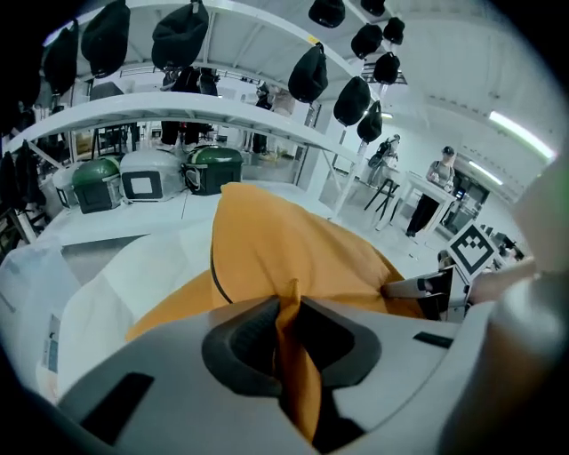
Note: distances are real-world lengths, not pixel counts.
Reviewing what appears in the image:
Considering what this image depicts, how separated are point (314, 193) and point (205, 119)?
3.724 feet

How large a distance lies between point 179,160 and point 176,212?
14.68 inches

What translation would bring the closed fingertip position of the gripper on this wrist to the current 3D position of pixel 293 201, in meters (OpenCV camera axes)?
(0.038, -0.263, 0.842)

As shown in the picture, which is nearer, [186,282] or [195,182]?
[186,282]

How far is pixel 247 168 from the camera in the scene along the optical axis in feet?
3.464

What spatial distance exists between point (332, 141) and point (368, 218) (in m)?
1.536

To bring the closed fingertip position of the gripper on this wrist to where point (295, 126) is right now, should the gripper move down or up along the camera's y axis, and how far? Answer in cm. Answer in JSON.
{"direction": "up", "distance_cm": 48.4}

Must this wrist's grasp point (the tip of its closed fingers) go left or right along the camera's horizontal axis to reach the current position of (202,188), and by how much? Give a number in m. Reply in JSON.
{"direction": "left", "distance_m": 0.474}

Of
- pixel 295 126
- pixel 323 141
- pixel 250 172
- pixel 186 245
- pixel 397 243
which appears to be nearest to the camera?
pixel 186 245

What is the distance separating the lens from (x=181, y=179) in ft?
2.027

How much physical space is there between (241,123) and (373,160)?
3702 mm

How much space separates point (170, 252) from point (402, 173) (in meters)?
4.702

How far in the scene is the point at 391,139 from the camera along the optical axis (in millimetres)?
2652

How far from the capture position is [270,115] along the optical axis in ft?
1.330

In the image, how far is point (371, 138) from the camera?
0.646 metres

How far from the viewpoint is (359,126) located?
640 mm

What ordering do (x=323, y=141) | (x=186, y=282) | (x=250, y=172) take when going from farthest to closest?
(x=250, y=172) > (x=323, y=141) > (x=186, y=282)

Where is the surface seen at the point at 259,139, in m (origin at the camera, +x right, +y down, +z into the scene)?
(-0.533, -1.711, 2.234)

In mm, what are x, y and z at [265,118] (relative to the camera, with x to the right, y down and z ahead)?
(-80, -409, 405)

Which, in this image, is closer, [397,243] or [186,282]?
[186,282]

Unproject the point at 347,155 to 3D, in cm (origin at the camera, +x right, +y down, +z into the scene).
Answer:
(35.8, -45.3, 70.8)

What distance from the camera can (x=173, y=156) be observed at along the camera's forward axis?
538 millimetres

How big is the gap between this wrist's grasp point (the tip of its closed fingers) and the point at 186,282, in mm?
317

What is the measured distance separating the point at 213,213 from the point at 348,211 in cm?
170.5

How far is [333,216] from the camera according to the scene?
3.303 ft

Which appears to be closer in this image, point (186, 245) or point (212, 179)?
point (186, 245)

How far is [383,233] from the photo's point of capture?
4.854 feet
